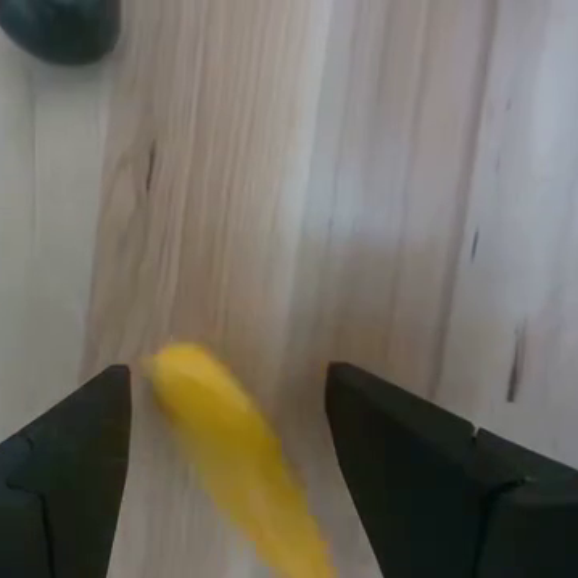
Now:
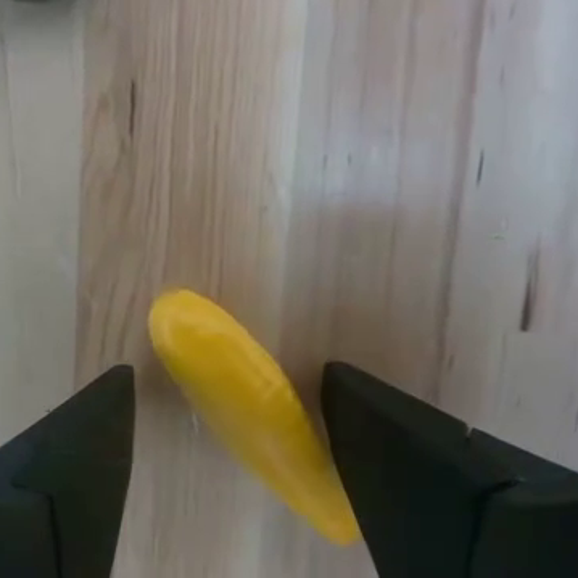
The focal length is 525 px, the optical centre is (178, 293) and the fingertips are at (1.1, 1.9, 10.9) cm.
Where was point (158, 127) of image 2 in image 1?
[174, 186]
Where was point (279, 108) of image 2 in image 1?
[289, 174]
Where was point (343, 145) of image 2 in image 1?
[348, 210]
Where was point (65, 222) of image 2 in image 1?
[78, 268]
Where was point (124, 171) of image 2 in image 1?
[139, 224]
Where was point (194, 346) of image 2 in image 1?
[191, 396]
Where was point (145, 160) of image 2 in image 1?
[159, 215]
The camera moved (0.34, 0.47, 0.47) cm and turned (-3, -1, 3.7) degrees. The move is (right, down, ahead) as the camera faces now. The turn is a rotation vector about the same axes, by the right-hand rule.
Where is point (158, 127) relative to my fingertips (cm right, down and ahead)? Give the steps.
Match in image 1: (174, 186)
Lens distortion: small
With the camera's turn undone = (174, 186) rotated by (3, 1, -3.7) degrees = (175, 157)
Disparity in y = 157 − 127 = 30 px
Pixels from centre = 157 − 293 = -136 px
Depth = (focal length × move down − pixels from centre × move ahead) / disparity = (525 × 0.47 − (-136) × 0.47) / 30 = (246.75 − (-63.92)) / 30 = 310.67 / 30 = 10.4 cm
Right of the camera = (x − centre x) × depth / focal length = (158 − 178) × 10.4 / 525 = -0.4 cm
Down from the camera = (y − centre y) × depth / focal length = (127 − 293) × 10.4 / 525 = -3.3 cm
Offset = (right, down, depth) − fingertips = (-0.4, -3.3, 10.4) − (1.1, 1.9, 10.9) = (-1.5, -5.2, -0.5) cm
Between the fingers? no
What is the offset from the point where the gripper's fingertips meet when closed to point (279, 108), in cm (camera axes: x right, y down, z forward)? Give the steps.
Match in image 1: (289, 174)
Lens distortion: small
With the camera's turn undone = (289, 174) rotated by (3, 1, -3.7) degrees = (291, 137)
Disparity in y = 137 − 108 = 29 px
Pixels from centre = 137 − 293 = -156 px
Depth = (focal length × move down − pixels from centre × move ahead) / disparity = (525 × 0.47 − (-156) × 0.47) / 29 = (246.75 − (-73.32)) / 29 = 320.07 / 29 = 11.0 cm
Right of the camera = (x − centre x) × depth / focal length = (279 − 178) × 11.0 / 525 = 2.1 cm
Down from the camera = (y − centre y) × depth / focal length = (108 − 293) × 11.0 / 525 = -3.9 cm
Offset = (right, down, depth) − fingertips = (2.1, -3.9, 11.0) − (1.1, 1.9, 10.9) = (1.0, -5.8, 0.1) cm
Between the fingers? no
